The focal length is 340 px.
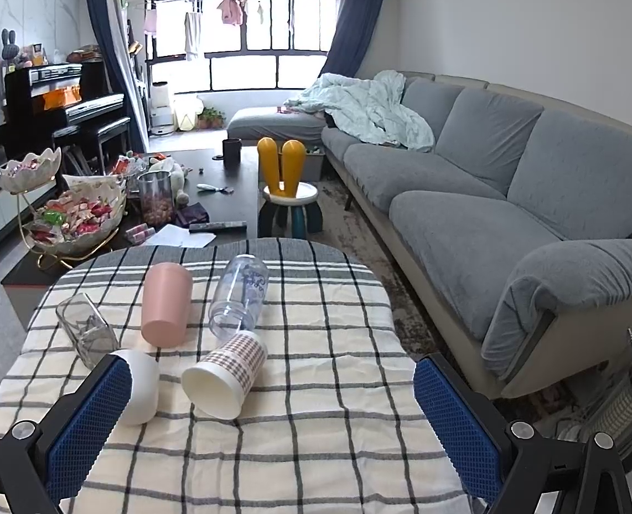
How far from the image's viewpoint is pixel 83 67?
2.38 m

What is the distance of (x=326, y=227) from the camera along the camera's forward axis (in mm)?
1862

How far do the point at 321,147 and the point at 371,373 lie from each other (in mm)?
2284

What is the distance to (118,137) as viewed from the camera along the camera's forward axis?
108.56 inches

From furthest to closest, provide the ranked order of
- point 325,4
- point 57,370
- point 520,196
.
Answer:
point 325,4
point 520,196
point 57,370

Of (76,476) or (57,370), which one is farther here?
(57,370)

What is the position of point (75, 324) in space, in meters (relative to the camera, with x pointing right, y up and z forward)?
(-0.300, -0.087, 0.346)

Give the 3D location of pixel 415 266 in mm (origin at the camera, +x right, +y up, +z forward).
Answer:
(341, -30, 1127)

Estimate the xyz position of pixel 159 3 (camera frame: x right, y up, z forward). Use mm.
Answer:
(-1886, 3300, 3146)

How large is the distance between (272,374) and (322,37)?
4.94 metres

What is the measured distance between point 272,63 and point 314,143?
2.65m

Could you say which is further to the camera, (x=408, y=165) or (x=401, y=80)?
(x=401, y=80)

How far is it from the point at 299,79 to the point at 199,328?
4804 millimetres

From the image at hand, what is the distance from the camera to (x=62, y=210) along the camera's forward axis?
73.6cm

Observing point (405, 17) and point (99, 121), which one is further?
point (405, 17)

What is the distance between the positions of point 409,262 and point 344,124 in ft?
4.42

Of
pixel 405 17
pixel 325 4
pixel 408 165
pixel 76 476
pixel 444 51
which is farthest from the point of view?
pixel 325 4

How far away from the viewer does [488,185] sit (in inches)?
58.74

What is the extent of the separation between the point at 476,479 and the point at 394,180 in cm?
138.7

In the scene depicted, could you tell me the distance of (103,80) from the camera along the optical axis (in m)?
2.67

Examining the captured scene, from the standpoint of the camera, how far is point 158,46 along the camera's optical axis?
3584 millimetres

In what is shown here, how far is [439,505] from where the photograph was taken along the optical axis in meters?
0.26

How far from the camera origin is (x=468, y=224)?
1.01m
